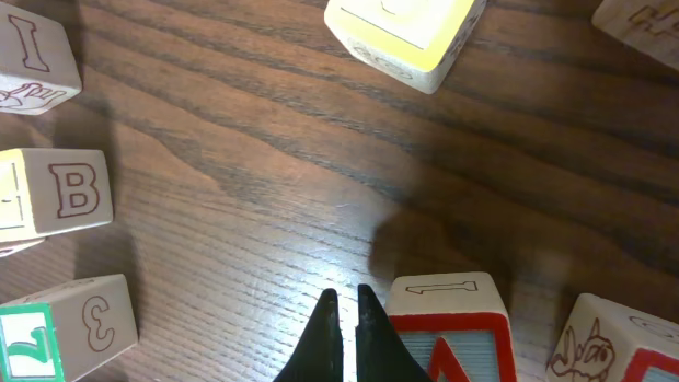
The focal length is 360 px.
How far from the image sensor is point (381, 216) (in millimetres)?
114

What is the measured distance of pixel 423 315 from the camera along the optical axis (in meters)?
0.084

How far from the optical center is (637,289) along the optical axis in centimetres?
9.6

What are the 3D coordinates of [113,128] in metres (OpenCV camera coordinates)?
(-0.090, -0.025, 0.140)

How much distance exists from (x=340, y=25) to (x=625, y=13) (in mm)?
67

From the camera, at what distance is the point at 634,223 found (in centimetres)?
9.5

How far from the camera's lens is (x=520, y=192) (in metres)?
0.102

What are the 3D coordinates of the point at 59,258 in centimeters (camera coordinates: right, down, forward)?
(-12.2, 3.0, 15.3)

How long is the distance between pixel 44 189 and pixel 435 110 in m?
0.131

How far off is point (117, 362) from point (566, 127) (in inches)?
7.41

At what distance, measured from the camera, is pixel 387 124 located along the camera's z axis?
0.111 metres

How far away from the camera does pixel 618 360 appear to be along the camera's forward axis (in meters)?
0.076

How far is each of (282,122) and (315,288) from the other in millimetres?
58

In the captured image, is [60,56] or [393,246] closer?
[393,246]

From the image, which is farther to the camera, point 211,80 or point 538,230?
point 211,80

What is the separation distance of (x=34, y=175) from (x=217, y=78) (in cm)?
6.8

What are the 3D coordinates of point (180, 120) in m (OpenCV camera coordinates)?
(-0.059, -0.026, 0.131)

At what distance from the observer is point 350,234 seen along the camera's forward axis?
0.383ft

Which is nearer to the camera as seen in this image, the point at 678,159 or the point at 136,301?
the point at 678,159

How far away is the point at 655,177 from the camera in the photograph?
93mm
